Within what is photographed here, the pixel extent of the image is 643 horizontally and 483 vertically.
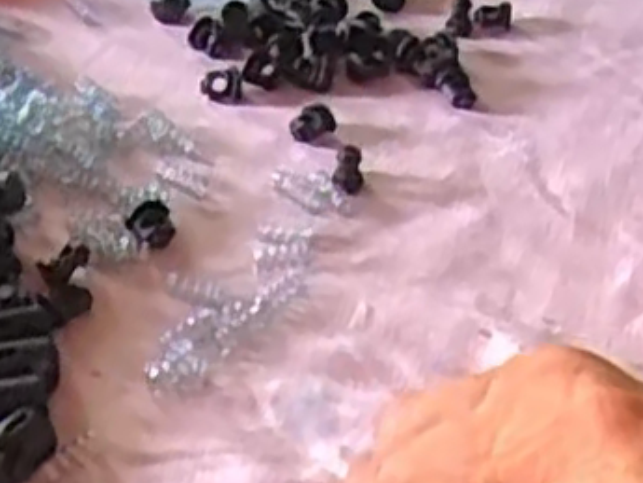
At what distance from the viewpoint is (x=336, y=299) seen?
33.8 centimetres

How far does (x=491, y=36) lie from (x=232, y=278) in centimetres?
16.8

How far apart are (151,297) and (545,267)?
0.379ft

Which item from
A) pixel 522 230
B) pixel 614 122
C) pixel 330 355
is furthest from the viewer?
pixel 614 122

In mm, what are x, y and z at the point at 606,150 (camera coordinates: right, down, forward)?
(94, -31, 403)

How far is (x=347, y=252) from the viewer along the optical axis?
355mm

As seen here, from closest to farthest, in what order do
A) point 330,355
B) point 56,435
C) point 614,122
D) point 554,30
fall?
point 56,435, point 330,355, point 614,122, point 554,30

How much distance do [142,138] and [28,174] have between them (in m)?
0.042

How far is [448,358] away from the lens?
325 mm

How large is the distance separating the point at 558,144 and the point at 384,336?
0.114m

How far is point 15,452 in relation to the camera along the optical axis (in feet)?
0.922

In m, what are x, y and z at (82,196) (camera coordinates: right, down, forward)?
(-0.073, -0.014, 0.360)

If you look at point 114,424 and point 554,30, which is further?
point 554,30

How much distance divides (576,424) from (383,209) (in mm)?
168

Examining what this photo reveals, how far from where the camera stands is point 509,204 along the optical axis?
37.6 cm

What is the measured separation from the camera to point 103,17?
1.454 ft

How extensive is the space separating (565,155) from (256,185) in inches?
4.09

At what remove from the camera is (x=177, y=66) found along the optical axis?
425 mm

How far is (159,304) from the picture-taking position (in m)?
0.329

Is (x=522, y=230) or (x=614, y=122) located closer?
(x=522, y=230)

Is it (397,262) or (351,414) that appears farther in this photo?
(397,262)

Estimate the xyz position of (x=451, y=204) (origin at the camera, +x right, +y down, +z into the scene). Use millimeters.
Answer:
(40, -12, 376)

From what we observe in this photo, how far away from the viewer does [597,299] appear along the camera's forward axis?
13.59 inches
